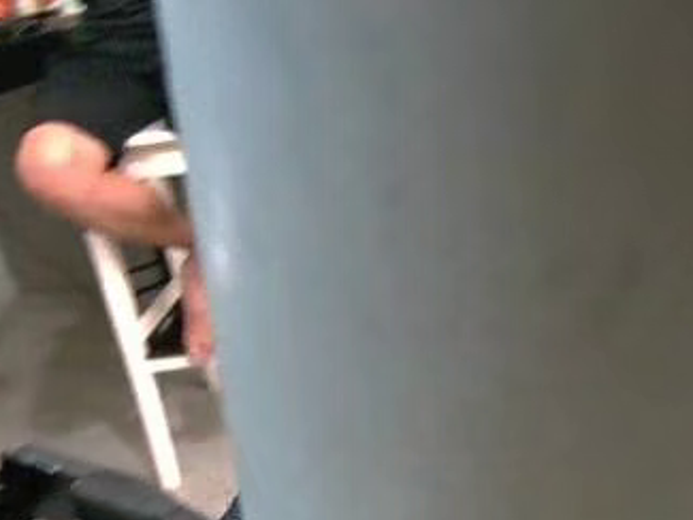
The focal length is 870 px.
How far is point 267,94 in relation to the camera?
0.045 metres

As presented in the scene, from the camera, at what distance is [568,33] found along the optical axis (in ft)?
0.122

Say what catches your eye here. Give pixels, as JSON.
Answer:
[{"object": "seated person", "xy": [94, 3]}]

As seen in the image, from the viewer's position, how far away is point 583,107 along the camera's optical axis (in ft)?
0.125

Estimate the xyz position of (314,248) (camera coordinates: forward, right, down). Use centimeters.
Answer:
(4.7, -0.2, -0.1)

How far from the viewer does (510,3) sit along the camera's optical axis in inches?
1.48

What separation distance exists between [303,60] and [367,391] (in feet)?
0.059

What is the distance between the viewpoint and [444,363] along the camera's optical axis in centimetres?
4.5

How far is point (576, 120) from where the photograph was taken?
38 mm

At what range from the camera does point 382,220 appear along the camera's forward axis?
0.143ft

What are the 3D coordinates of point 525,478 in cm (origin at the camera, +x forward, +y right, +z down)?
(4.5, 1.0, 1.2)

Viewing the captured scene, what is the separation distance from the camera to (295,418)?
0.052 meters

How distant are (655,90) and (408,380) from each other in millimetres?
20
